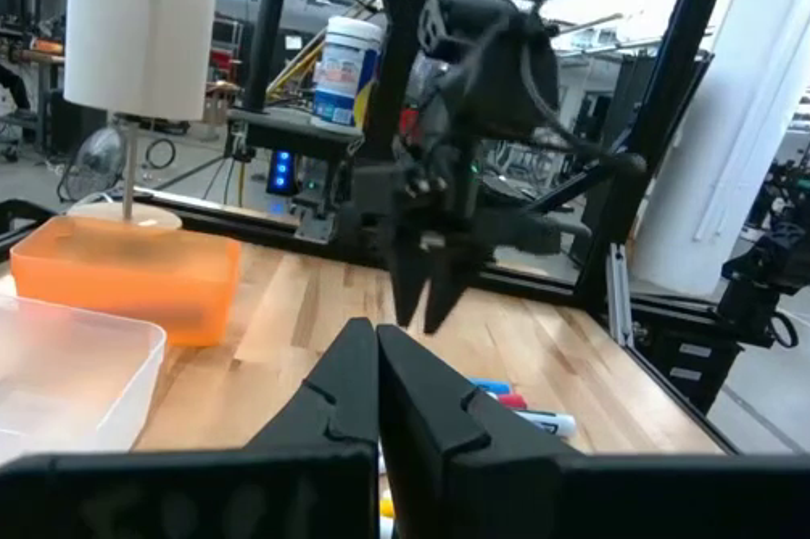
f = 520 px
### my fingertips and the orange bin located at (165, 290), less than 20 cm apart?
no

